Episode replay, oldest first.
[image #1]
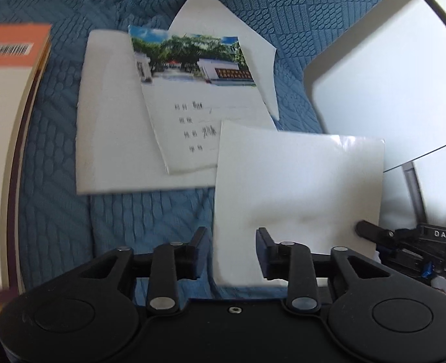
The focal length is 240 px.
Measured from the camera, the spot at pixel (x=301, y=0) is 28.4 cm away.
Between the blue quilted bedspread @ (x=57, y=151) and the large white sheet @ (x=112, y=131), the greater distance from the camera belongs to the large white sheet.
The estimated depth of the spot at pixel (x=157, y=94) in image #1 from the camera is 22.7 cm.
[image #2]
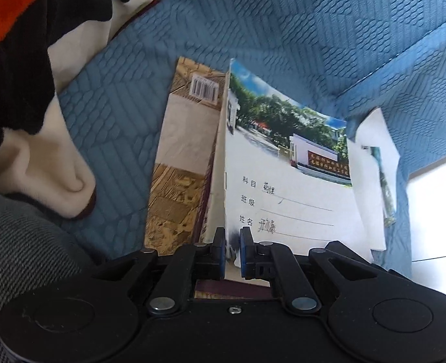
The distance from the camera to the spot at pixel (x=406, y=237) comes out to 45.6 cm.
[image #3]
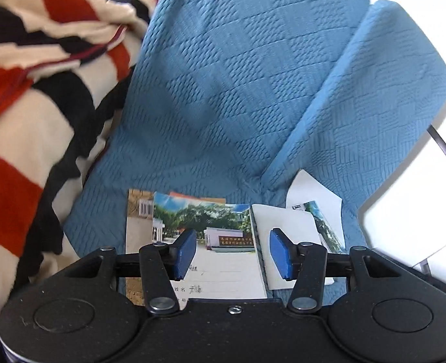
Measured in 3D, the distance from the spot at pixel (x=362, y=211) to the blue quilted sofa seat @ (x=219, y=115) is 60.8 cm.
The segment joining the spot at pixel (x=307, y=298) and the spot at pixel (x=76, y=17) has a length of 54.5 cm.
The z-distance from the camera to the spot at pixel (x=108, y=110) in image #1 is 19.2 cm.
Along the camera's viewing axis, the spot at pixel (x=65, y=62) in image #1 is 17.9 cm out.
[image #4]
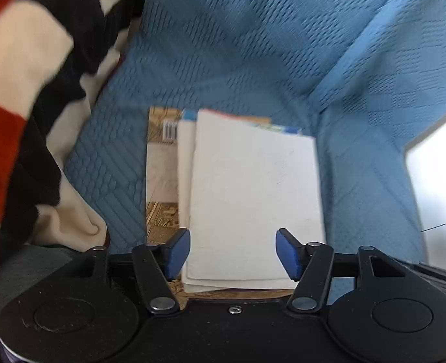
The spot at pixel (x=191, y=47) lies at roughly 37.3 cm from the camera.
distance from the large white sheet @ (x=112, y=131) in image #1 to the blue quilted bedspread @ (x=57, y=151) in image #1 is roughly 5.1 cm
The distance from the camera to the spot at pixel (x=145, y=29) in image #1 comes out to 24.2 cm.
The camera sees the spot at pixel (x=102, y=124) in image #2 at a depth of 19.4 cm.
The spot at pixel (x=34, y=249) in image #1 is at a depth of 12.6 cm.
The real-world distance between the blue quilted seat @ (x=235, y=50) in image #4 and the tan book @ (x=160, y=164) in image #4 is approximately 24.7 cm.
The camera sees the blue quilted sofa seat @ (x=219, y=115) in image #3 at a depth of 49.8 cm.
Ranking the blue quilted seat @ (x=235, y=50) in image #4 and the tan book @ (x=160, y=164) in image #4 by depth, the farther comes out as the blue quilted seat.
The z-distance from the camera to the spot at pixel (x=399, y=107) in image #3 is 43.9 cm.
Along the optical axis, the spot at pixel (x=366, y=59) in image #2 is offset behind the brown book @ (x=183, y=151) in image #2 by 10.1 cm.
